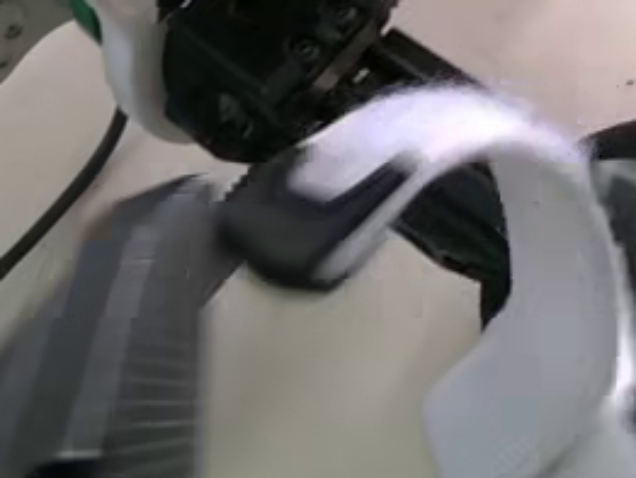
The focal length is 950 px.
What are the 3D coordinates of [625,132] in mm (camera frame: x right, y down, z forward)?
(63, -22, 190)

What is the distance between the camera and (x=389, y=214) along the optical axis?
9.9 centimetres

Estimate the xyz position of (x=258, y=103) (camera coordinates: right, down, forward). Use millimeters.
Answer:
(-11, -25, 175)

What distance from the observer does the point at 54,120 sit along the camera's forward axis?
32.2 cm

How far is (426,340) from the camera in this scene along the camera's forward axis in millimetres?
210

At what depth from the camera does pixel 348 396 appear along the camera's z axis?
215mm

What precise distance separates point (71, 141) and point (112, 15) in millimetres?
144

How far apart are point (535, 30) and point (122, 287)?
166 mm

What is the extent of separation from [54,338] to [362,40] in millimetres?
114

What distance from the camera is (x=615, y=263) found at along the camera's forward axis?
0.109 metres

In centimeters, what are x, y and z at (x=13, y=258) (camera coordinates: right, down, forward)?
(-9.4, 0.6, 30.0)

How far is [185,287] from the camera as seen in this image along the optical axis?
0.291ft

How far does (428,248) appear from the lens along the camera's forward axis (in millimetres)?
179

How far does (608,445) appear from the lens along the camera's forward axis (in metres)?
0.124

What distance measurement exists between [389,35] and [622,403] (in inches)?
3.55

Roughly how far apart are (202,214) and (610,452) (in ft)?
0.207

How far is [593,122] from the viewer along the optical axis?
0.203 meters
